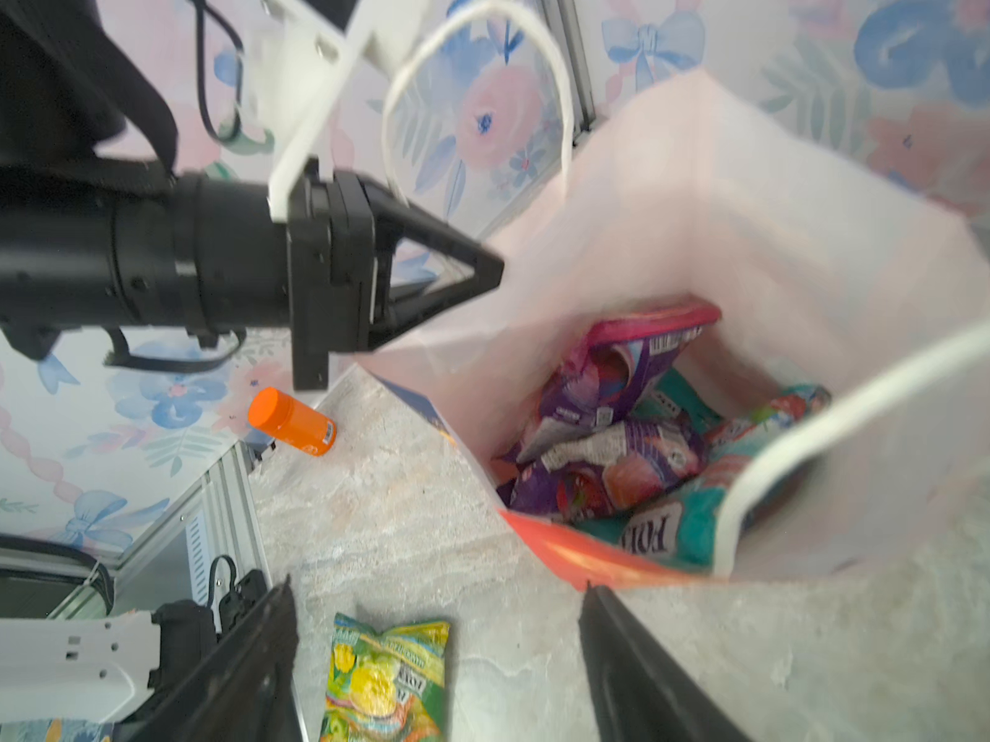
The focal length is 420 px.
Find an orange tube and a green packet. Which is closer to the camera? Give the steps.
Orange tube: pixel (283, 418), depth ≈ 50.7 cm
Green packet: pixel (387, 678), depth ≈ 36.6 cm
Depths: 36.6 < 50.7
Closer: green packet
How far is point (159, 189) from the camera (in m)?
0.149
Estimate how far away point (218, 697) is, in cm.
6.1
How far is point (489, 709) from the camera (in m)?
0.351
